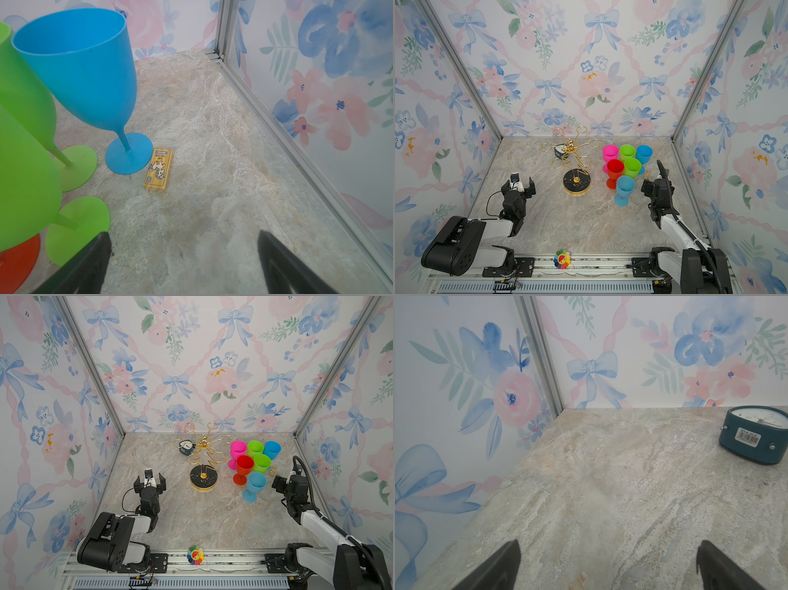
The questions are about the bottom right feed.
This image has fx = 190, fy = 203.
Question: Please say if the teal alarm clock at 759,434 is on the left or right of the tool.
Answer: right

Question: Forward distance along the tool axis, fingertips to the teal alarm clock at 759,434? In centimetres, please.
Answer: 17.5 cm

